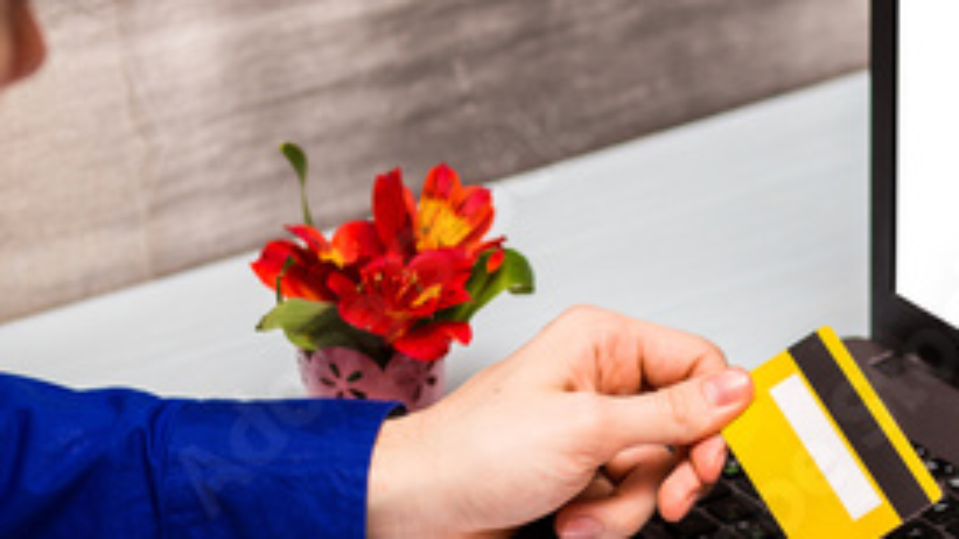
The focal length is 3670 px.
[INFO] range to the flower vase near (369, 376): 1.52 meters
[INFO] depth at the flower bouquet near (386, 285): 1.48 meters
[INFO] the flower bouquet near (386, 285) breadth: 0.11 meters
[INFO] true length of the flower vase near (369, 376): 0.06 meters
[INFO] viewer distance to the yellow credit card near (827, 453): 1.40 meters
